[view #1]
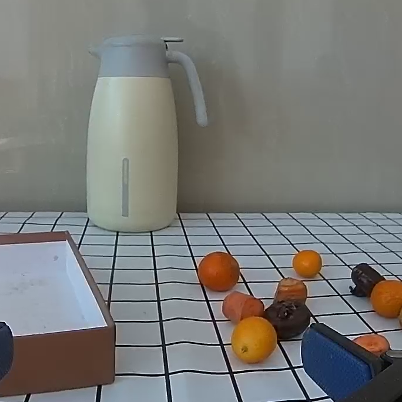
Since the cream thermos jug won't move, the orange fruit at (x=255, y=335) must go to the left in the image to meet it.
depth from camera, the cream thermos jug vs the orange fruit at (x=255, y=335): farther
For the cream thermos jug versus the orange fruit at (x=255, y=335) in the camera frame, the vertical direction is up.
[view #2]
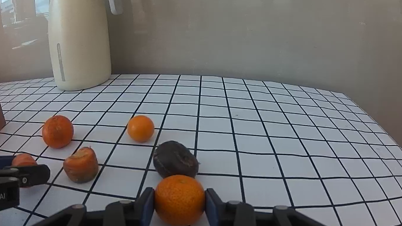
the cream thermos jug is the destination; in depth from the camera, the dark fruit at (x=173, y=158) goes farther
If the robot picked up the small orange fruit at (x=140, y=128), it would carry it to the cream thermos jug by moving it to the left in the frame.
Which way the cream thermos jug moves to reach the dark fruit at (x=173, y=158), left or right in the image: right.
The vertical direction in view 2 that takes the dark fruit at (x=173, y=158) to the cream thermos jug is up.
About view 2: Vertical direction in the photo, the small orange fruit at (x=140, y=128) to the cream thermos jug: up.
